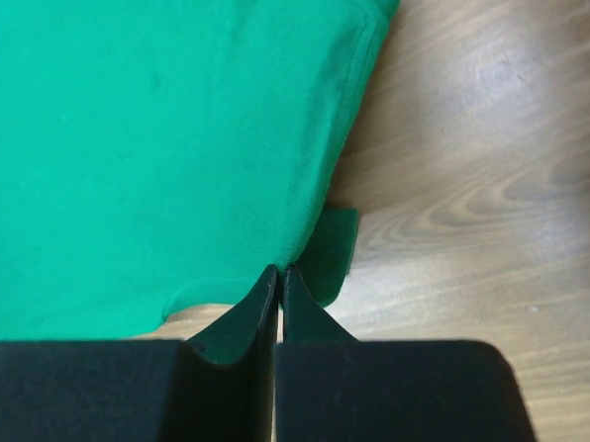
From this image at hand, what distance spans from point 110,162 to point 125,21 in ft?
0.373

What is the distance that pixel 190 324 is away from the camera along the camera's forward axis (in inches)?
13.21

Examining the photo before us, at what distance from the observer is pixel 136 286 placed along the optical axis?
34.5 cm

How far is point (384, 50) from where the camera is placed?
0.739ft

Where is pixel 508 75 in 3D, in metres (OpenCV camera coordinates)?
(0.111, -0.076, 0.200)

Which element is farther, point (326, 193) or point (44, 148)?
point (44, 148)

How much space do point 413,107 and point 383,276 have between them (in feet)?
0.346

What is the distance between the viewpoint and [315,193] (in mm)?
250

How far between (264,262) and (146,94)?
162 millimetres

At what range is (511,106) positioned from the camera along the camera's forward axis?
7.96 inches

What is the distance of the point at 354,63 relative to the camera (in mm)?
226

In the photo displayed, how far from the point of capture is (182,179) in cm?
30.1

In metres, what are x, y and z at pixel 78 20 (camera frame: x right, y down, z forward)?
(-0.180, -0.167, 0.321)

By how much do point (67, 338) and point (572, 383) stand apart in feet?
1.426

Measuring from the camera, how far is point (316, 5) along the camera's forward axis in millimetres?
233

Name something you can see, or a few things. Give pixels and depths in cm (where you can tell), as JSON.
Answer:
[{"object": "hem", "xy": [280, 271]}, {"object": "green cloth", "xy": [147, 132], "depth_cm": 31.0}]

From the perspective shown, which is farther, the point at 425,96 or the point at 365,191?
the point at 365,191

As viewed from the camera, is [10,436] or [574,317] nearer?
[10,436]
